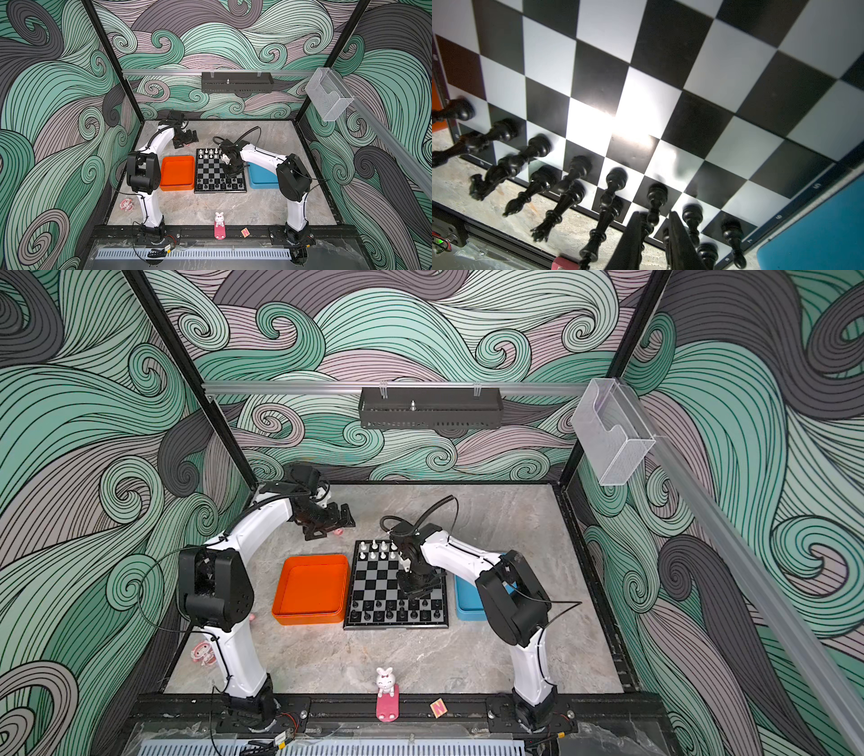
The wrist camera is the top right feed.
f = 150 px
What's the distance from my viewpoint to the standing black pawn at (656, 194)?
11.3 centimetres
Sideways, where's the standing black pawn at (656, 194) compared to the fingertips?
Right by 0.3 centimetres
